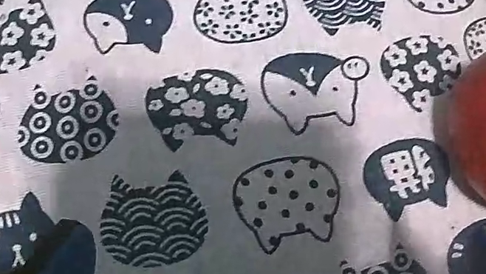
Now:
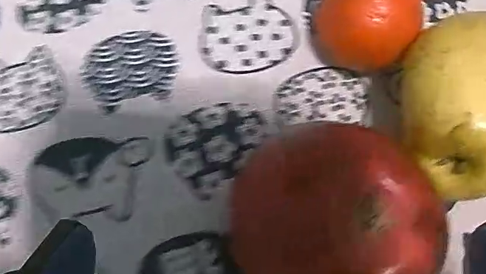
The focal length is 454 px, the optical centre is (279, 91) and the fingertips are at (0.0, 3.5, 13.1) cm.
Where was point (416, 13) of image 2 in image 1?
out of view
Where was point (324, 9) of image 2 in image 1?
out of view
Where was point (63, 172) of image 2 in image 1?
[292, 80]
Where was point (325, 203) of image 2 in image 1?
out of view
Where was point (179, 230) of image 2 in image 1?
[398, 136]
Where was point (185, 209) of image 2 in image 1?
[401, 118]
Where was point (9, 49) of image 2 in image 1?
out of view
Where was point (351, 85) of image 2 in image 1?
out of view
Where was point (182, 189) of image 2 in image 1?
[398, 102]
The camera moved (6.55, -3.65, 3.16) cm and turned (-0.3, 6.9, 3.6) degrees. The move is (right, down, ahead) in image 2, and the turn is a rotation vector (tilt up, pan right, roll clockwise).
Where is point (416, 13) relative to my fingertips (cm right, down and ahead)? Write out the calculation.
In image 1: out of view, so can't triangulate
Depth by eye ≈ 17.5 cm
Right of the camera ≈ 5.5 cm
Down from the camera ≈ -3.1 cm
Offset = (right, down, depth) - fingertips = (5.5, -3.1, 17.5) - (0.0, 3.5, 13.1) = (5.5, -6.6, 4.4) cm
Would closing now pinch that exact spot? no
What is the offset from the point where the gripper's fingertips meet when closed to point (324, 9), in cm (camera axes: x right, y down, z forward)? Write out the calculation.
In image 1: out of view, so can't triangulate
Depth by eye ≈ 18.0 cm
Right of the camera = (x - centre x) · depth / focal length = (324 - 279) · 18.0 / 454 = 1.8 cm
Down from the camera = (y - centre y) · depth / focal length = (9 - 91) · 18.0 / 454 = -3.3 cm
Offset = (right, down, depth) - fingertips = (1.8, -3.3, 18.0) - (0.0, 3.5, 13.1) = (1.8, -6.8, 4.9) cm
Would closing now pinch that exact spot? no
